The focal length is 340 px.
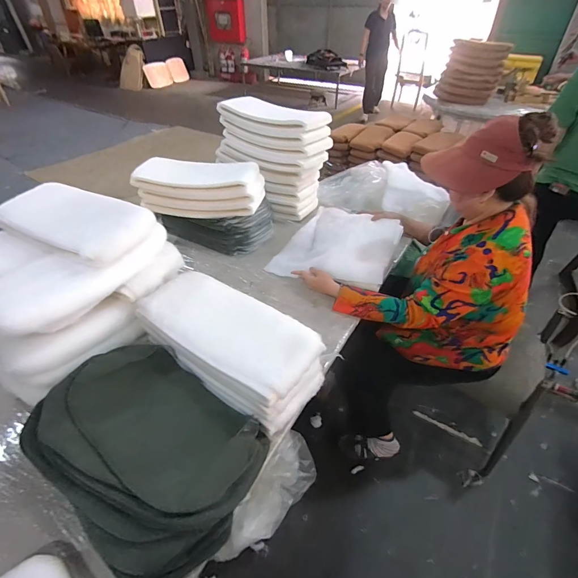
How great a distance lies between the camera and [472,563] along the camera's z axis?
1172mm

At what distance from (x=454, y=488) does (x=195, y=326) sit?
49.69 inches

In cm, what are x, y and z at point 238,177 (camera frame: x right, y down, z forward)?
(-18.3, -40.8, 124.0)

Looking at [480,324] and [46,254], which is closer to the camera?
[46,254]

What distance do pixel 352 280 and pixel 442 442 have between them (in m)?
0.956

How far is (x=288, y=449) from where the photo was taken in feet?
4.253

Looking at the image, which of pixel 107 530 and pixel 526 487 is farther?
pixel 526 487

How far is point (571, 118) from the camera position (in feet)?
4.301

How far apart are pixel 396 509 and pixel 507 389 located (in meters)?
0.628

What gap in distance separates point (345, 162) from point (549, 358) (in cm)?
180.9

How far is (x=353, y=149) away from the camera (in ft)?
8.249

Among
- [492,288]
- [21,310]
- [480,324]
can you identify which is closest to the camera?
[21,310]

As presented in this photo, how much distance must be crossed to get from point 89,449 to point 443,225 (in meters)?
1.160

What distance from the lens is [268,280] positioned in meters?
1.208

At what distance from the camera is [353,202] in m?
1.752

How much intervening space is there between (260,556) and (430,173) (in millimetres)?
1403

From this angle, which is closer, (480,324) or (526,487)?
(480,324)

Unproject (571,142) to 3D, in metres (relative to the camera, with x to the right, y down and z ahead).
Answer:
(1.187, -0.615, 1.428)

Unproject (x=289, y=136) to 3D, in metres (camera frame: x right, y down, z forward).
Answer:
(0.001, -0.572, 1.274)

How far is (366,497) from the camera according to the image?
1.355 metres

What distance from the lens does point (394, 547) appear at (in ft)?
4.054

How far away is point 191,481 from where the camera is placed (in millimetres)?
615

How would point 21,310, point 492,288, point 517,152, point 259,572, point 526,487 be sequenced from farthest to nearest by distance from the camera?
point 526,487 → point 259,572 → point 492,288 → point 517,152 → point 21,310
